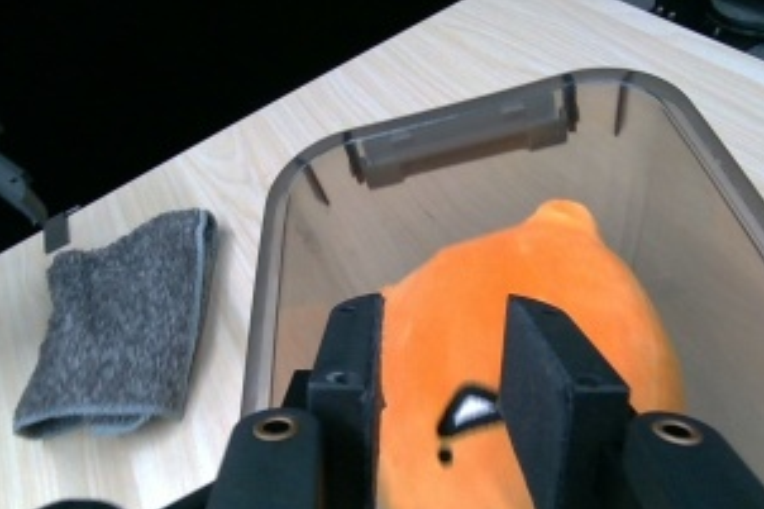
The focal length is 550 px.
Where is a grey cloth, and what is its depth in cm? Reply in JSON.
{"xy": [107, 381], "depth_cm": 31.2}
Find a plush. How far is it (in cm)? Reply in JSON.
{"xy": [454, 500], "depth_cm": 16.8}
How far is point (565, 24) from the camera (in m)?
0.473
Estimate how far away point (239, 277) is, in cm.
39.0
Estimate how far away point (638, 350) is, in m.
0.181
